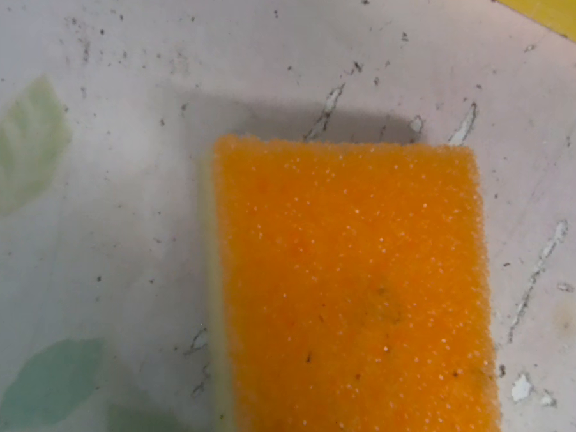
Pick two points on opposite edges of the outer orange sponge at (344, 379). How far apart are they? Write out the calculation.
Real size ~ 6.1 cm
Edge pixels: (232, 390), (492, 366)
Size in the image = sqrt((492 - 232)**2 + (390 - 366)**2) = 261 px
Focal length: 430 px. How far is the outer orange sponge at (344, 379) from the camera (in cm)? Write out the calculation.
Distance from the camera = focal length * real size / size in the image = 430 * 6.1 / 261 = 10.0 cm
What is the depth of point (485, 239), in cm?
13.3
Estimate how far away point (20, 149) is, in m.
0.10
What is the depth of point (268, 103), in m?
0.12
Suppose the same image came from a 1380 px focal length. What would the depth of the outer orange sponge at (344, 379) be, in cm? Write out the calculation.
Distance from the camera = focal length * real size / size in the image = 1380 * 6.1 / 261 = 32.3 cm
